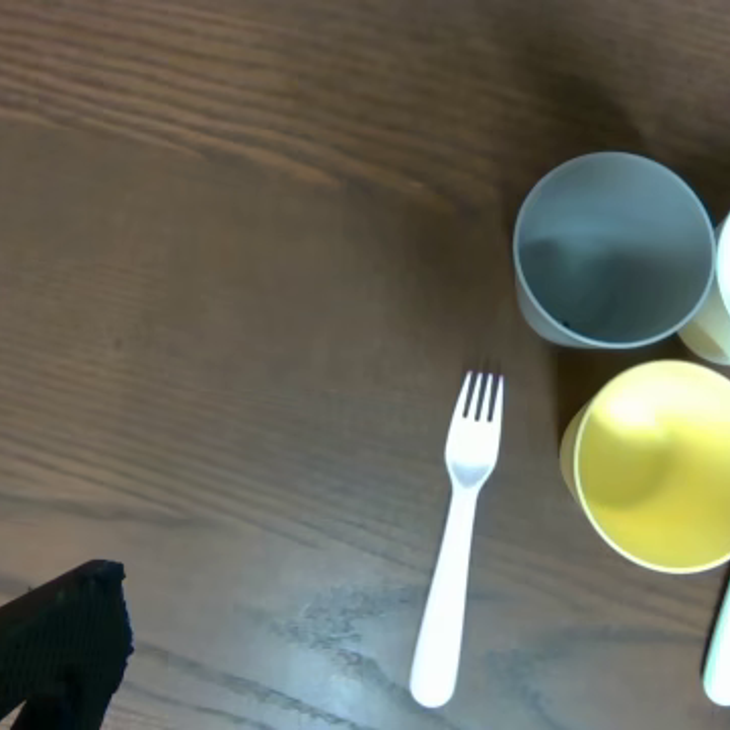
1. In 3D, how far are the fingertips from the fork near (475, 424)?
Roughly 9.1 in.
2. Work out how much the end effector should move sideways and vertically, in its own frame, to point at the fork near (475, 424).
Move 0.8 in right and 3.8 in down.
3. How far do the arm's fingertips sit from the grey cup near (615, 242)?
Around 10.0 in, I'd say.
